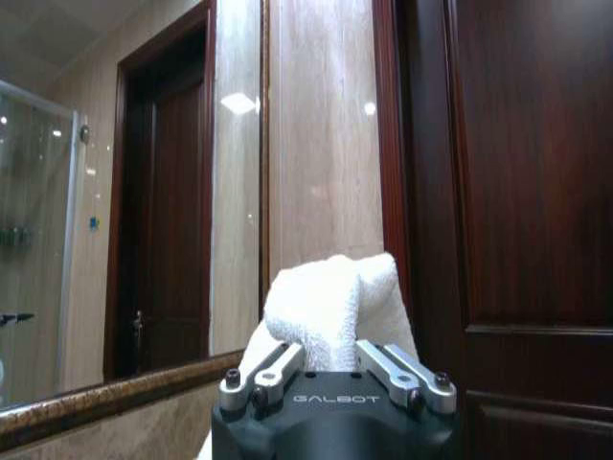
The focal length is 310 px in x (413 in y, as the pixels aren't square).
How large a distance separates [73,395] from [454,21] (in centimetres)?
116.2

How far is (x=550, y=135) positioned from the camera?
32.06 inches

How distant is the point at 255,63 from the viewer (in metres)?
1.146

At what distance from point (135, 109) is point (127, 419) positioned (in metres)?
1.277

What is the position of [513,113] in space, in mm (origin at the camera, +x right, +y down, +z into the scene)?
(552, -248, 857)

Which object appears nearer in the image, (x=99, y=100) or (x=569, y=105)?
(x=569, y=105)

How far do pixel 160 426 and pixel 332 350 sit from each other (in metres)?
0.615

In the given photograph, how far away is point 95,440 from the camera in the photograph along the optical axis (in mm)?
523

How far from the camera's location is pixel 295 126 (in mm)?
1084

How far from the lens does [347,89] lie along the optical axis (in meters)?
1.012

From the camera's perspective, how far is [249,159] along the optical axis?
1.119m

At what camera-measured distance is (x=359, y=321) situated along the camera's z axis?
207 mm

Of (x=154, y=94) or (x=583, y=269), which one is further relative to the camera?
(x=154, y=94)

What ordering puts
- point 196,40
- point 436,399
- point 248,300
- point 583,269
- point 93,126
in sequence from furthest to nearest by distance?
point 93,126 → point 196,40 → point 248,300 → point 583,269 → point 436,399

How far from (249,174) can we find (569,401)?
3.347 feet

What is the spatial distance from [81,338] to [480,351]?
1.607m

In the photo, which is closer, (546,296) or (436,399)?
(436,399)

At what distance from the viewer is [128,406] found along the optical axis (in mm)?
578

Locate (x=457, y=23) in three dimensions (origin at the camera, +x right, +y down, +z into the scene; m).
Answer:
(0.439, -0.480, 0.948)

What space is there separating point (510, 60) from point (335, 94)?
0.502 meters

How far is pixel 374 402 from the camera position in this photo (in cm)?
12.3

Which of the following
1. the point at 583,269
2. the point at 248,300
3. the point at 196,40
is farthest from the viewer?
the point at 196,40

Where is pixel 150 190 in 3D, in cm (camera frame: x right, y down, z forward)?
(-72.1, -14.5, 137.7)
